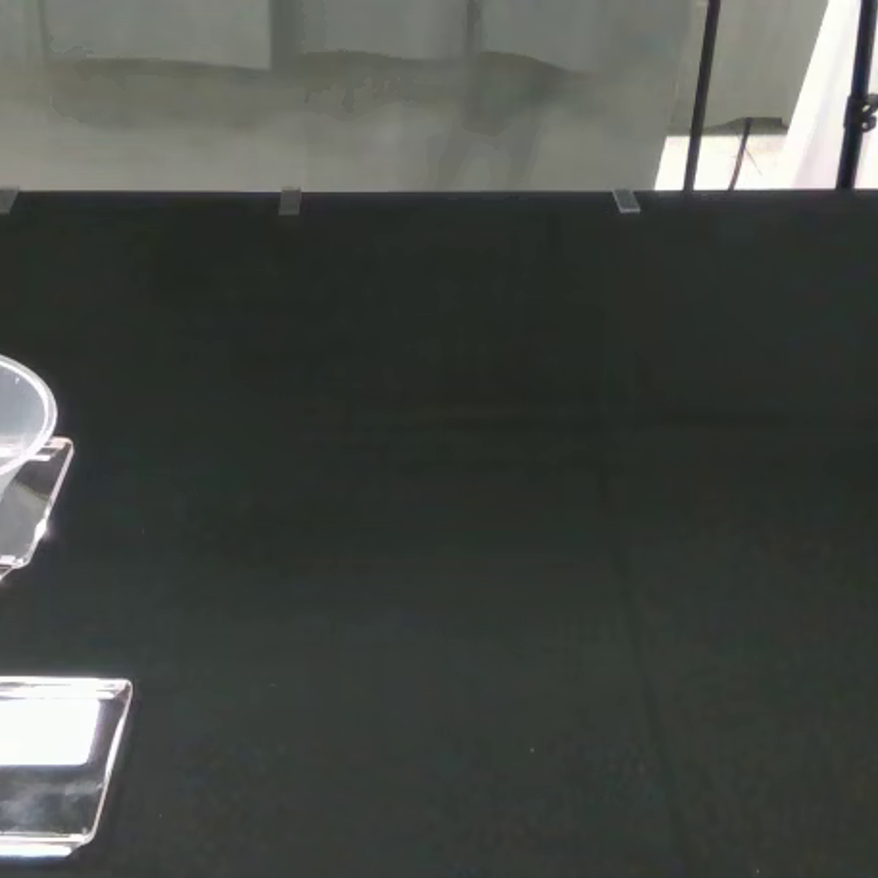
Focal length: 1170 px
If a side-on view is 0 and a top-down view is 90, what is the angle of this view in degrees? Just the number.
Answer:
39
